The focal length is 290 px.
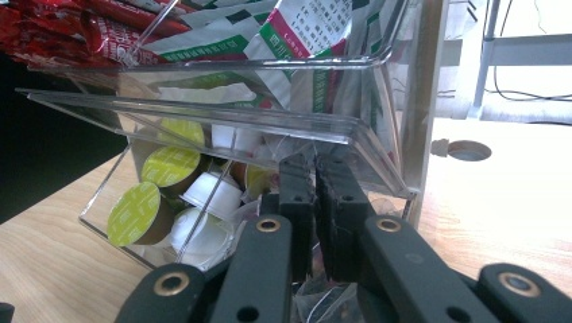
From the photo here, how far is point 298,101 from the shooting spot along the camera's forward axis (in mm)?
117

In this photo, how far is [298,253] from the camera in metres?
0.081

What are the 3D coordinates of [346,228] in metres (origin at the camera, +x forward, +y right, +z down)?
(0.078, 0.016, 0.018)

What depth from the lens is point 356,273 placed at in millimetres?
79

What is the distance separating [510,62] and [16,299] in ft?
6.508

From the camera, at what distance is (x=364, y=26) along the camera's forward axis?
0.349ft

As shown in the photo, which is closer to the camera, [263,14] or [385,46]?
[385,46]

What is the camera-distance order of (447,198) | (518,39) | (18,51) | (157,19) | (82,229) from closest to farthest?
1. (157,19)
2. (18,51)
3. (447,198)
4. (82,229)
5. (518,39)

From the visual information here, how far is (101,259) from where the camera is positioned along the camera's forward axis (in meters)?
0.323

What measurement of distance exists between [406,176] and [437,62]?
0.162 ft

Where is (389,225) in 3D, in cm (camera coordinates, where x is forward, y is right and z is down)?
(7.3, 2.6, 1.6)

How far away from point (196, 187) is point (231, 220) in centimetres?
3.9

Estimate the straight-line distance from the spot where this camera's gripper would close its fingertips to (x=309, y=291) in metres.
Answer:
0.092

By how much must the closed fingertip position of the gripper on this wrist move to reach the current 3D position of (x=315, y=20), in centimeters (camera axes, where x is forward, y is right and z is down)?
(1.8, 0.4, -7.2)

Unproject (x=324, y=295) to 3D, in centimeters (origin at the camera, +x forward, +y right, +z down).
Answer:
(16.9, 2.3, 7.8)

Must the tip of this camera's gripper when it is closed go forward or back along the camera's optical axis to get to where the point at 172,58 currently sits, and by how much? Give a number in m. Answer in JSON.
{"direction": "forward", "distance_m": 0.042}

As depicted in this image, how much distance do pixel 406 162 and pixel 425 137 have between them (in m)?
0.014

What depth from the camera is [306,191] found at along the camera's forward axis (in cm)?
8.6

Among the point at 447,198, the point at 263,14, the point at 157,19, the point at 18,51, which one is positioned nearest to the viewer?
the point at 263,14

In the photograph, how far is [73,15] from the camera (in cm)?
15.1

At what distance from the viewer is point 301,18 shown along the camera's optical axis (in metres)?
0.126

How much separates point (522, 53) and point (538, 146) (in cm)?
149.3

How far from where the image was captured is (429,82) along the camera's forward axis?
123 mm

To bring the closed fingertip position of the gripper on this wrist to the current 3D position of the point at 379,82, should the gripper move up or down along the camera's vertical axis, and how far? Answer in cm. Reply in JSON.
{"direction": "up", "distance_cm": 3.2}

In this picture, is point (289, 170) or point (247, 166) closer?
point (289, 170)

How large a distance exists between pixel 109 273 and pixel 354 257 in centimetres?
31.4

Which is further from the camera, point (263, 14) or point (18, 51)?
point (18, 51)
